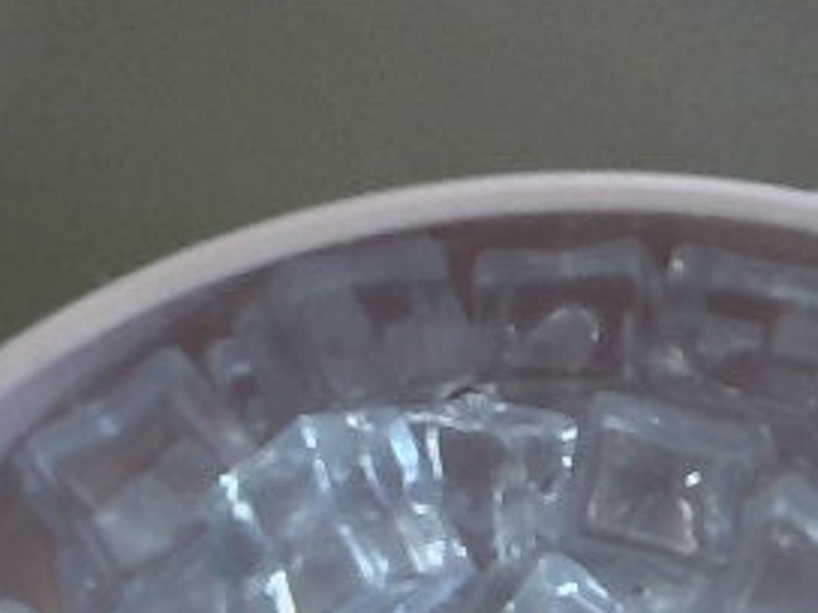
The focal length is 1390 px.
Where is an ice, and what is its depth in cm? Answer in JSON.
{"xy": [124, 470], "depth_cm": 17.9}
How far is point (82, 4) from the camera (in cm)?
22.2
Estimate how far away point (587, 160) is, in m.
0.23
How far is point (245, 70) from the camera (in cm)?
22.4
